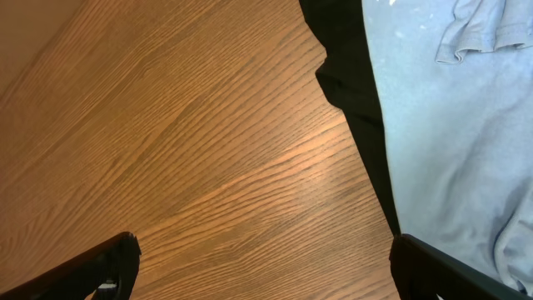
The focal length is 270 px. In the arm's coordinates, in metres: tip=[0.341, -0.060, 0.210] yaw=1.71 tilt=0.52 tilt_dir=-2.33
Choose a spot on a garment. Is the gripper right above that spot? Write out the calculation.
Garment: pixel (458, 107)
Going straight down, the gripper lands at: (331, 174)
Error right in the image: about 0.114 m
Error up in the image: about 0.068 m
Image right, in the arm's axes = (cos(yaw), sin(yaw)) = (cos(1.71), sin(1.71)) = (-0.139, 0.990)
Image up, in the arm's axes = (-sin(yaw), cos(yaw)) = (-0.990, -0.139)
Move = error right * image right + error up * image up = 0.114 * (-0.139, 0.990) + 0.068 * (-0.990, -0.139) = (-0.083, 0.103) m
Goal = tip + move = (0.341, -0.060) + (-0.083, 0.103) = (0.258, 0.043) m
Length of the move = sqrt((-0.083)^2 + 0.103^2) = 0.132 m
Lined up (within 0.02 m)? 0.132 >= 0.02, so no
